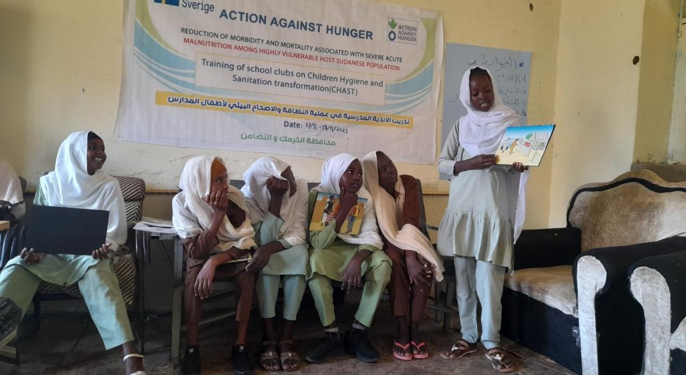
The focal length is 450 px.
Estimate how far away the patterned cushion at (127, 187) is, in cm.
298.0
